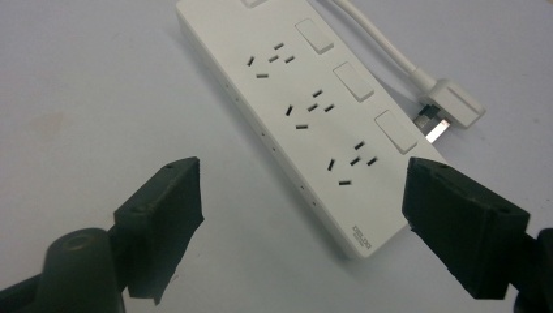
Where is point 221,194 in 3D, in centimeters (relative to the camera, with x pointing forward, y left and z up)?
(19.0, 3.7, -2.6)

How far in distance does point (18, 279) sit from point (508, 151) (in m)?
0.342

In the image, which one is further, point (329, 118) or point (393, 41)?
point (393, 41)

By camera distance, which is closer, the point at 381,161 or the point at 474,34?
the point at 381,161

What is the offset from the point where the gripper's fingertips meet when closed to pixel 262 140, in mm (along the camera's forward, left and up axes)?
(86, 18, 18)

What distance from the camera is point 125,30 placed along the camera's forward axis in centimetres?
22.0

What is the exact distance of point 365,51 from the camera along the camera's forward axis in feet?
0.755

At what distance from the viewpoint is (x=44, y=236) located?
17.4cm

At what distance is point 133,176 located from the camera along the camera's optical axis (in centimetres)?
18.9

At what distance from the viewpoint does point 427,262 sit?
18.8 centimetres

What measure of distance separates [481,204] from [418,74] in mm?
158

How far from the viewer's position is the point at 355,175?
0.575 ft

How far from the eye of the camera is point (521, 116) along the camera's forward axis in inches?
8.89

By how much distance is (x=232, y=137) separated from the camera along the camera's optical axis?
20.2 cm

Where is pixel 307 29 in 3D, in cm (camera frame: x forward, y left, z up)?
(20.2, -2.2, 9.0)

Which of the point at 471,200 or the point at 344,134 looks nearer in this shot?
the point at 471,200

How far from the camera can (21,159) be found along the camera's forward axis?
7.33 inches

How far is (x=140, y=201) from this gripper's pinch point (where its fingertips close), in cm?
6.1

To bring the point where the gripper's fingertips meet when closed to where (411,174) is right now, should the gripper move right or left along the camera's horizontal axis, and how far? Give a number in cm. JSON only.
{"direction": "right", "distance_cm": 3.6}

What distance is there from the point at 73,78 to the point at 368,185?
0.220 m

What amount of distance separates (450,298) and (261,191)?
0.141 metres

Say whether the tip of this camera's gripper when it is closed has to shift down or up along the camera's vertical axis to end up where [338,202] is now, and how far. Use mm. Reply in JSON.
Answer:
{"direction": "down", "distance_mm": 21}

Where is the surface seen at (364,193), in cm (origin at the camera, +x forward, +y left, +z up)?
(17.2, -5.4, -2.3)

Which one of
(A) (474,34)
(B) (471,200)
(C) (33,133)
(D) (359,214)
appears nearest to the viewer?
(B) (471,200)

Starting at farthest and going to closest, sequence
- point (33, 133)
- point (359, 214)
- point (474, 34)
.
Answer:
point (474, 34), point (33, 133), point (359, 214)

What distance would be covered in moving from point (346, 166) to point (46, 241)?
0.191m

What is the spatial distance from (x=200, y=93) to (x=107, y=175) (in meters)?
0.085
